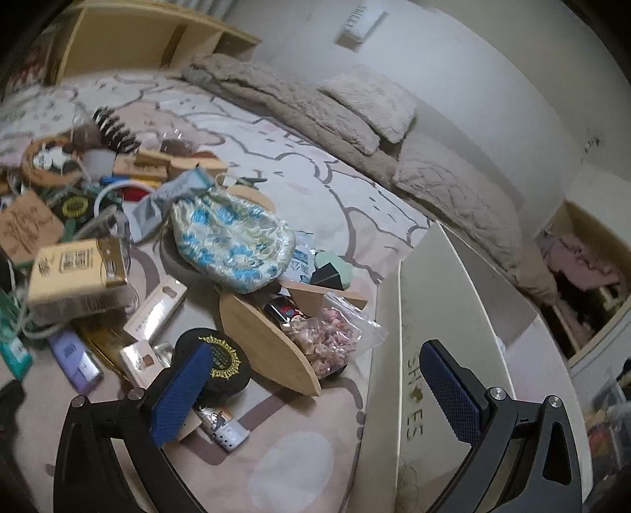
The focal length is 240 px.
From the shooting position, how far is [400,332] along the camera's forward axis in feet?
0.613

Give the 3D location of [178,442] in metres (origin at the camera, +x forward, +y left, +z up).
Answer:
(0.094, 0.078, -0.095)

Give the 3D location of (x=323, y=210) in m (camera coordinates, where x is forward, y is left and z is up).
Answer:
(0.385, -0.010, 0.100)

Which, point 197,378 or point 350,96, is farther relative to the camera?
point 350,96

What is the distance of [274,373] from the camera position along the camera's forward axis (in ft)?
0.480

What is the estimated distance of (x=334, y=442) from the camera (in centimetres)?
13.9

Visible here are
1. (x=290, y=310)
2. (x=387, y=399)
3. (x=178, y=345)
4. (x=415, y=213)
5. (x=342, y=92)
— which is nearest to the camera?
(x=178, y=345)

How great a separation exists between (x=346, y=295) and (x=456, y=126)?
1203 mm

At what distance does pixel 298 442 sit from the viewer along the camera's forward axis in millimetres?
129

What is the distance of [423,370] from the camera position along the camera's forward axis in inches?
3.92

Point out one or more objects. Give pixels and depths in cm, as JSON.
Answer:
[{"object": "blue-patterned pouch", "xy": [233, 245], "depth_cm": 17.8}, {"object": "oval wooden tray", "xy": [268, 339], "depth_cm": 15.1}, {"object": "black round tin", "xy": [225, 367], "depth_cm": 12.6}, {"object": "white shoe box", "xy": [442, 316], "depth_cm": 15.5}]

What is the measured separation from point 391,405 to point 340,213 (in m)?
0.330

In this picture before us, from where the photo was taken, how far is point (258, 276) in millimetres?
167

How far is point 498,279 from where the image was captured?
263 mm

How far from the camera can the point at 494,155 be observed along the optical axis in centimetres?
91.4

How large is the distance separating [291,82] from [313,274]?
0.821 metres

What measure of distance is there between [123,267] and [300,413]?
0.487 ft

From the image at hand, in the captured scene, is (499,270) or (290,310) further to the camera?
(499,270)
